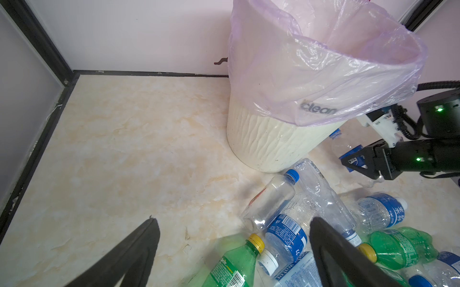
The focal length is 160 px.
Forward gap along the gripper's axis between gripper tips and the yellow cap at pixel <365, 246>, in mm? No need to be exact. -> 125 mm.
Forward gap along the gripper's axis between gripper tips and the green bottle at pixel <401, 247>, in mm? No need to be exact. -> 119 mm.
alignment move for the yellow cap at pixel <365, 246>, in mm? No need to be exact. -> Right by 260 mm and down by 233 mm.
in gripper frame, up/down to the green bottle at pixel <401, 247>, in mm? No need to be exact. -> Down by 226 mm.
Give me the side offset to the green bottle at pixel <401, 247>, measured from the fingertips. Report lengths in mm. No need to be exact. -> Right by 322 mm.
